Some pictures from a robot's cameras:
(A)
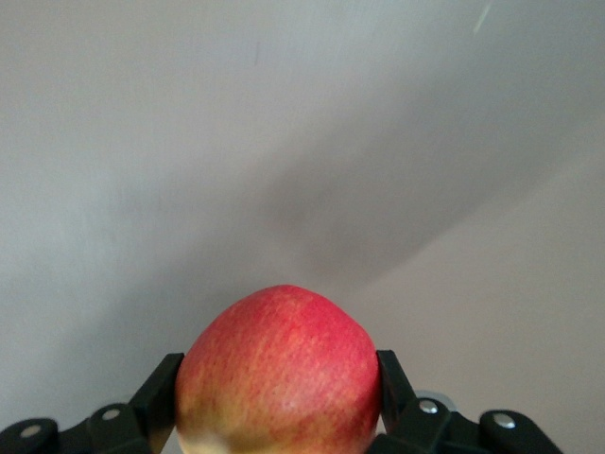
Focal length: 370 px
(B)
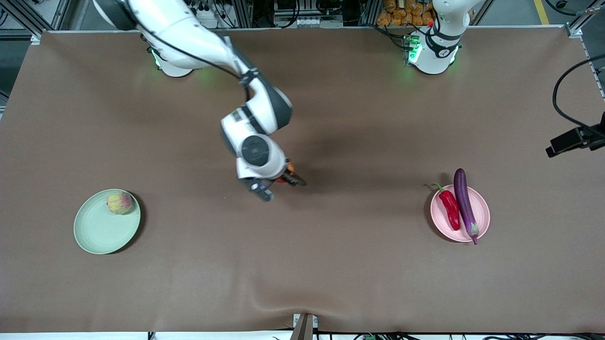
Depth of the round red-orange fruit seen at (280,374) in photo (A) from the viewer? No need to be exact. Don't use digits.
Eleven centimetres

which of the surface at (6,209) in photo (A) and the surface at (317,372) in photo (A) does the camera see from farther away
The surface at (6,209) in photo (A)

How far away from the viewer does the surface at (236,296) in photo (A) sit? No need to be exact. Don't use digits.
Twenty-five centimetres

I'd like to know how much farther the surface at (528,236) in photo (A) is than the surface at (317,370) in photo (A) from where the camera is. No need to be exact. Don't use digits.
Thirteen centimetres

